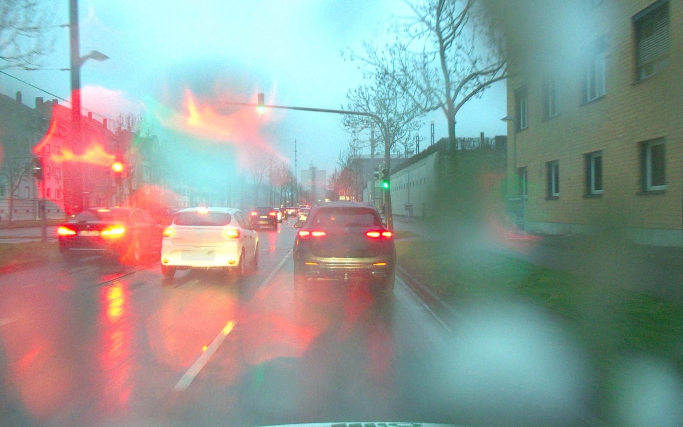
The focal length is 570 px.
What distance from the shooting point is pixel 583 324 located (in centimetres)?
658

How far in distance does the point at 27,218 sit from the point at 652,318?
278 feet

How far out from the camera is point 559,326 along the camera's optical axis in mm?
6664

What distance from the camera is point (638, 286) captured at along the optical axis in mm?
9276

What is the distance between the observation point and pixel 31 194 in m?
79.1

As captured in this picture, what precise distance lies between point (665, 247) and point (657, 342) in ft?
39.2

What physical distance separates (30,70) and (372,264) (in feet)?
35.6

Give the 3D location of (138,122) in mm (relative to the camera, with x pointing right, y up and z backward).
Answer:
(-21198, 8482, -58526)

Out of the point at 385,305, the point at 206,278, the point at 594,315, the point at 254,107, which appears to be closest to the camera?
the point at 594,315

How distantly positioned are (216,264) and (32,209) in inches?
3092

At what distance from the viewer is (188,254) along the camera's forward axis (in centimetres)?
1162

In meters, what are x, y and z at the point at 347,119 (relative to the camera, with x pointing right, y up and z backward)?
(0.02, 4.23, -28.21)

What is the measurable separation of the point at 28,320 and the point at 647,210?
1657 centimetres

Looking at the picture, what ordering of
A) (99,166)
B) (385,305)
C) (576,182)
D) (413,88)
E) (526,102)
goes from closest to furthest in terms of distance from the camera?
(385,305) < (413,88) < (576,182) < (526,102) < (99,166)

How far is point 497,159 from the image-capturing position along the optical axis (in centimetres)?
4842

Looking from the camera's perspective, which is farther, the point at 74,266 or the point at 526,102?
the point at 526,102

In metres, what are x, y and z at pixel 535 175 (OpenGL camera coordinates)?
(8.74, 1.50, -26.66)

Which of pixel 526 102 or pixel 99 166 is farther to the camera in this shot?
pixel 99 166

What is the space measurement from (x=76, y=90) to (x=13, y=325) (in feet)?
44.1

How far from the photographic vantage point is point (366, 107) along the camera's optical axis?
27567mm

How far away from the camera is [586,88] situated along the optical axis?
21.7 m

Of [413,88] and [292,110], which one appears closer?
[413,88]

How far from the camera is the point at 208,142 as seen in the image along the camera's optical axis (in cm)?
5133
